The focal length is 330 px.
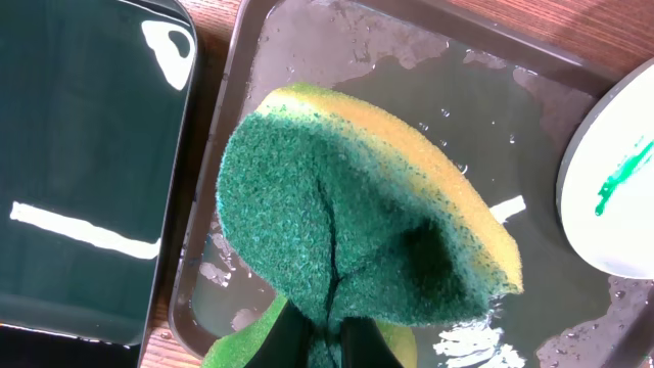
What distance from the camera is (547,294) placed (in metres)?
0.279

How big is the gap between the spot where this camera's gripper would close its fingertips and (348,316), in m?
0.024

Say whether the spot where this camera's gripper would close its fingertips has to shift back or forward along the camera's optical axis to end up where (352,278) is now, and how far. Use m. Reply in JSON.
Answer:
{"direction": "back", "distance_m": 0.019}

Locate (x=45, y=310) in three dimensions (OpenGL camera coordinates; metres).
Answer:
(-0.219, -0.098, -0.255)

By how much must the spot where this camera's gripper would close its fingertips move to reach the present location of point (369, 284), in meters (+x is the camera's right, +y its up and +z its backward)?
(0.011, 0.011, 0.020)

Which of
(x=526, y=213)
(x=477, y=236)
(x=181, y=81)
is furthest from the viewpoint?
(x=526, y=213)

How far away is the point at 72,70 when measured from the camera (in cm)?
20.7

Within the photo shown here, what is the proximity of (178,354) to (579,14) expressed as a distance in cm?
39.2

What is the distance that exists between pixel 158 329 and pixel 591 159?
352 mm

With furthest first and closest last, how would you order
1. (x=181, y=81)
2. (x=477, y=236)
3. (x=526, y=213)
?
(x=526, y=213), (x=181, y=81), (x=477, y=236)

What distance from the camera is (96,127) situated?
218 mm

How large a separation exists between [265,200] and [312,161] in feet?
0.048

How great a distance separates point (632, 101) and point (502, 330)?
0.660 ft

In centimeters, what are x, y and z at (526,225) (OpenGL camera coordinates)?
(15.6, -3.2, -25.8)

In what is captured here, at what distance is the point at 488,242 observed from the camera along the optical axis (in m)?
0.071

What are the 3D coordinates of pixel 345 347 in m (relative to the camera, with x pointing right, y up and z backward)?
(0.004, -0.032, -0.065)

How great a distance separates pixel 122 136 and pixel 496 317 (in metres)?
0.324

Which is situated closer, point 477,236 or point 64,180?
point 477,236

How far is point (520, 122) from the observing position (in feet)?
0.767

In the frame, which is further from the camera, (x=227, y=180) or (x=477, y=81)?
(x=477, y=81)

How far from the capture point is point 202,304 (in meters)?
0.262

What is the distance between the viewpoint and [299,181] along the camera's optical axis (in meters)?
0.075

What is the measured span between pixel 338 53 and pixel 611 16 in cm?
18.4

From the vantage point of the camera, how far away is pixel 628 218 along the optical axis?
25.4cm

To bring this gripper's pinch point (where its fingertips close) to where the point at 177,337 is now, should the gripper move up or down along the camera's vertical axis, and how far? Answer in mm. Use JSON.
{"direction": "down", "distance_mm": 86}

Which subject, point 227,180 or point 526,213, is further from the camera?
point 526,213

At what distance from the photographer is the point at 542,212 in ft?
0.838
